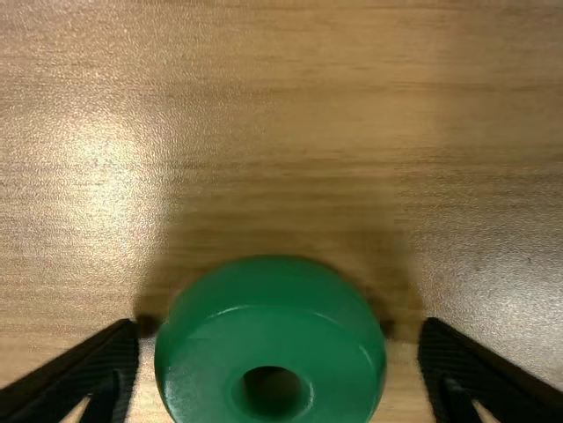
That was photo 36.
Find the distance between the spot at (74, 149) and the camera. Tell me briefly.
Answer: Maybe 0.081 meters.
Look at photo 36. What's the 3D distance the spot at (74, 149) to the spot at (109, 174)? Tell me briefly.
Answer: Approximately 0.010 meters.
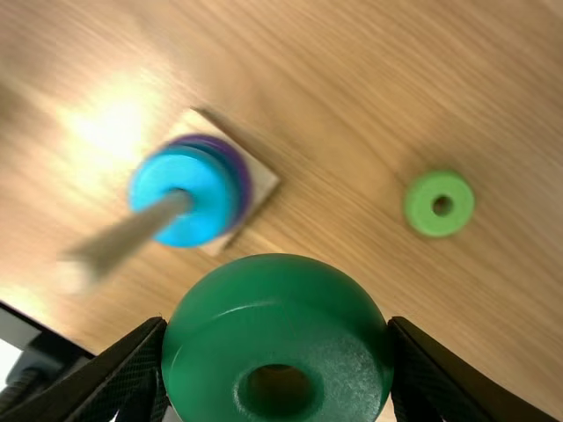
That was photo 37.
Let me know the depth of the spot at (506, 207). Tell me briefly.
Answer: Maybe 0.284 meters.
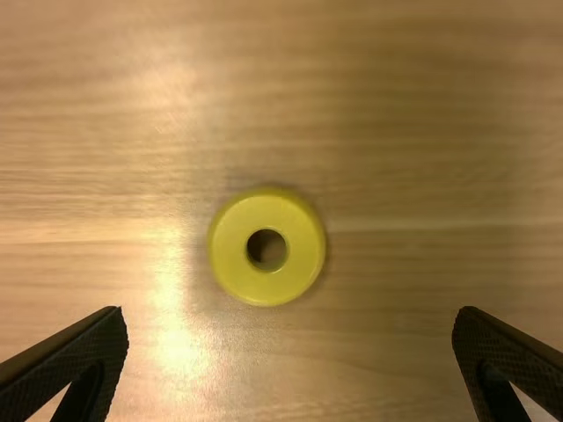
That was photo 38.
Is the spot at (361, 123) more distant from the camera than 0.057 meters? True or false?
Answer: true
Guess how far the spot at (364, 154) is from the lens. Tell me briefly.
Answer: Looks like 0.143 meters.
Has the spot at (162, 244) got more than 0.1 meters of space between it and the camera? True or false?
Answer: true
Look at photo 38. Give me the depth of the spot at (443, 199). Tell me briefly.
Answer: Depth: 0.145 meters.
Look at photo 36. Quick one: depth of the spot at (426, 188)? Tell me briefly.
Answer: Maybe 0.083 meters.
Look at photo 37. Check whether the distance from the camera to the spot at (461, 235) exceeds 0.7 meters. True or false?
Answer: false
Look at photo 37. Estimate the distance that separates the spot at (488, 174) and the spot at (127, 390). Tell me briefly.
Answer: The distance is about 0.298 meters.
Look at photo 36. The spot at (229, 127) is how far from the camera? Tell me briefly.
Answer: 0.079 meters, roughly.
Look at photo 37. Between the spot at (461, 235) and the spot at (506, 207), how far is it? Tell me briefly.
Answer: About 0.043 meters, straight-line.
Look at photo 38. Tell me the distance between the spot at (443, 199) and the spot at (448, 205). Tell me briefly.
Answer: About 0.003 meters.
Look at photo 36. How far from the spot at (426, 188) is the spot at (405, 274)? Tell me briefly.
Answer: The distance is about 0.024 meters.
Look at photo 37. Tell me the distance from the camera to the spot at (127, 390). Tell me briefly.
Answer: I'd estimate 0.074 meters.
